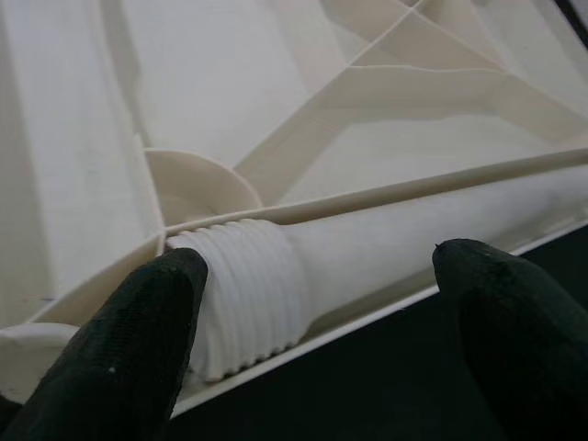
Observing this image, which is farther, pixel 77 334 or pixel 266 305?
pixel 266 305

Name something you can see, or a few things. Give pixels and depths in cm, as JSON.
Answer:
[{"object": "loose leg", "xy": [367, 257], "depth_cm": 13.3}]

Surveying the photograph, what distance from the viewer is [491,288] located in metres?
0.073

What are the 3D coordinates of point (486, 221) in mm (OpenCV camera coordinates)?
(82, 0, 165)

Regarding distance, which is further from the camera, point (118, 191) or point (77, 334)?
point (118, 191)

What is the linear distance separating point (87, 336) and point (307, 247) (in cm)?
7.0

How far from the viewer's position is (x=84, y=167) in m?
0.133

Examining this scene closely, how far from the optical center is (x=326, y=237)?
0.419ft

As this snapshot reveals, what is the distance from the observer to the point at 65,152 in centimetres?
13.3

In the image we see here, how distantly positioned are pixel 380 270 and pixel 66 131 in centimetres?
12.4

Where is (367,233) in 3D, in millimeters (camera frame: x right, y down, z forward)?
(25, 4, 136)

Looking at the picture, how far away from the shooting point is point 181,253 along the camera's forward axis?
0.301ft

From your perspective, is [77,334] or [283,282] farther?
[283,282]

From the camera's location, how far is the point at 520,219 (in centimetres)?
18.3

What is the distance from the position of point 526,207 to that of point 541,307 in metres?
0.143

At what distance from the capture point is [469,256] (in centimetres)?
8.5

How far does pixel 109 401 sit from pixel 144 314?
1.5 centimetres

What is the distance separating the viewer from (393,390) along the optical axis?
17.1cm
